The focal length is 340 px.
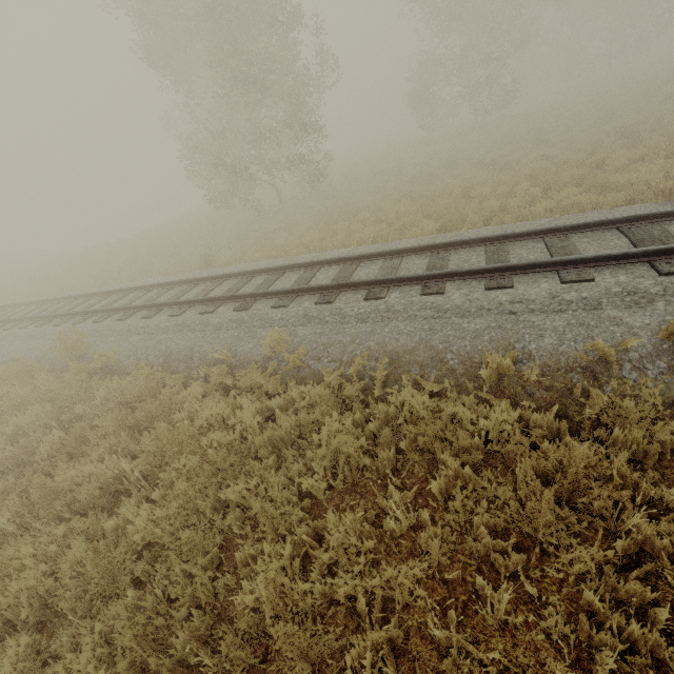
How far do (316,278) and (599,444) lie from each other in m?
6.31

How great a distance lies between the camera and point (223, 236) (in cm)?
1812

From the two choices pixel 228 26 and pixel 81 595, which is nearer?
pixel 81 595

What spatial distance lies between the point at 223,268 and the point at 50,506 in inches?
347

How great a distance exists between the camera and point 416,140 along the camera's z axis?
33312mm

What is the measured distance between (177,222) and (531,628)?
105ft

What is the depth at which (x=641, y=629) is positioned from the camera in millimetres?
2297

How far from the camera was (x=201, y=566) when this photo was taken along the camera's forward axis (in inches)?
140

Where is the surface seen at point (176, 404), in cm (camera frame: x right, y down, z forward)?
(-294, 124, 616)

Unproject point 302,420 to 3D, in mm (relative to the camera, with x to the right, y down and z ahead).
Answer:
(-483, 1181, 4754)

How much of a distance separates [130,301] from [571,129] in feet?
69.5

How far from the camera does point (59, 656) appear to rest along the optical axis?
3.35 metres

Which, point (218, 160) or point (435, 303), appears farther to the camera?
point (218, 160)

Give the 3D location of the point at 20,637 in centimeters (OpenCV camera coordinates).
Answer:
(-310, 295, 330)

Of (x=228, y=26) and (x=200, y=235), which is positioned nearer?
(x=228, y=26)

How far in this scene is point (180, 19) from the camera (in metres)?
15.7

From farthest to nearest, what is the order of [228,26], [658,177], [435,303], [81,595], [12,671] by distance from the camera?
[228,26]
[658,177]
[435,303]
[81,595]
[12,671]

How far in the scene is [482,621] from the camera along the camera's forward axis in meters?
2.74

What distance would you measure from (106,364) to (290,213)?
14.2 metres

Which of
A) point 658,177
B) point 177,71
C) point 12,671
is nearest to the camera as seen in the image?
point 12,671

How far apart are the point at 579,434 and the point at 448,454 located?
5.44 ft

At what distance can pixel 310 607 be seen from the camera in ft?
9.76

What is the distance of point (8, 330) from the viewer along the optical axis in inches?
480
